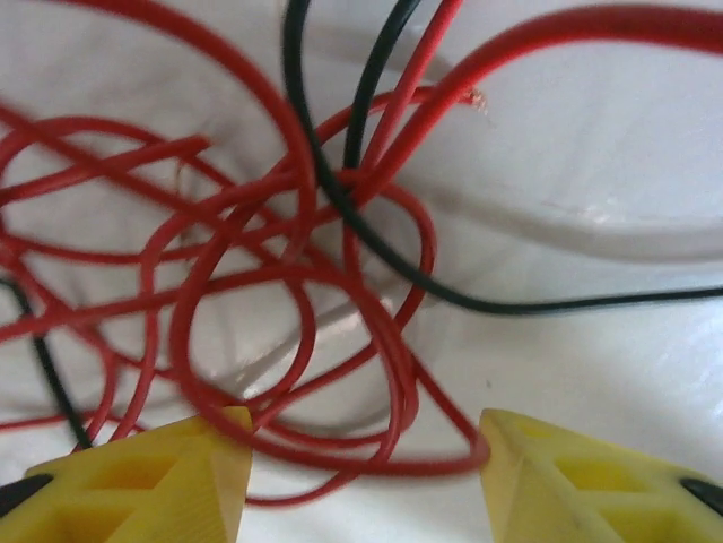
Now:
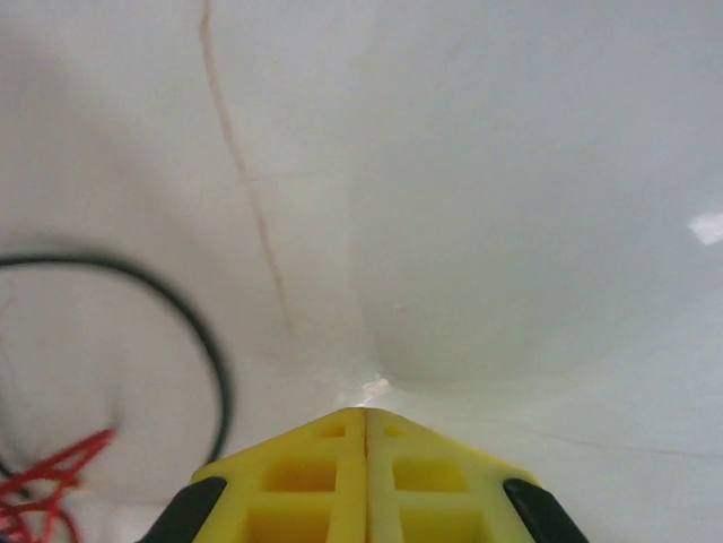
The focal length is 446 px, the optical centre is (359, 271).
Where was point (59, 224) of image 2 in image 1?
out of view
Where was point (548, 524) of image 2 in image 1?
on the gripper
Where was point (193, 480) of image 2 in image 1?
on the gripper
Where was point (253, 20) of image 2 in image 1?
out of view
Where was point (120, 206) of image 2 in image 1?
out of view
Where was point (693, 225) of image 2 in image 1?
out of view
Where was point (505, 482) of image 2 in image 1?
on the gripper
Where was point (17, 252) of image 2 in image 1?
out of view
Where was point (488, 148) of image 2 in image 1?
out of view
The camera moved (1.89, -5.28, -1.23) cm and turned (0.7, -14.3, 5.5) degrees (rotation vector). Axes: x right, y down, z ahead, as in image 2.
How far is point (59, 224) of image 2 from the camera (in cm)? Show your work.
Same point in image 1: out of view, so can't triangulate
Depth by eye ≈ 10.6 cm
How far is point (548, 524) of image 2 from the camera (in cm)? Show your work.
Same point in image 1: it moves with the camera, so can't triangulate
Depth by eye ≈ 5.4 cm
